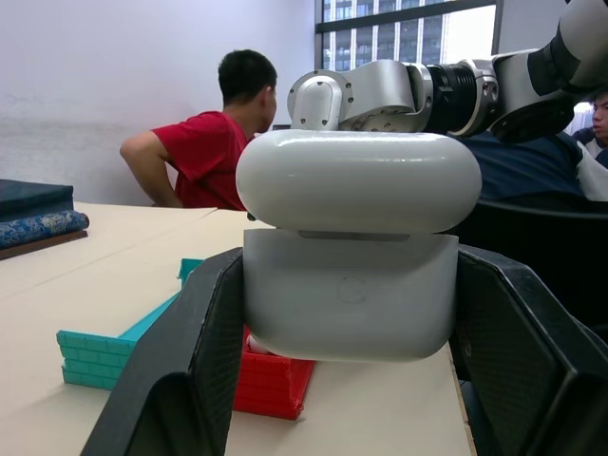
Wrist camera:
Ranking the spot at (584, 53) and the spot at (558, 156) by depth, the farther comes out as the spot at (558, 156).
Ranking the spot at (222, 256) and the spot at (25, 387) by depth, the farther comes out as the spot at (25, 387).
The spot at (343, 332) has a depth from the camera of 0.083 meters.
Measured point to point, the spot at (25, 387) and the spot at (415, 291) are 0.269 meters apart.
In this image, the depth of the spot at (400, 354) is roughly 0.083 meters.
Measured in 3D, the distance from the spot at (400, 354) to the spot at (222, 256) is 0.047 meters.
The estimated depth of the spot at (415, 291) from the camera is 0.081 meters.
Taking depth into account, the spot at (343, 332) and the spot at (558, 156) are 1.044 meters apart.
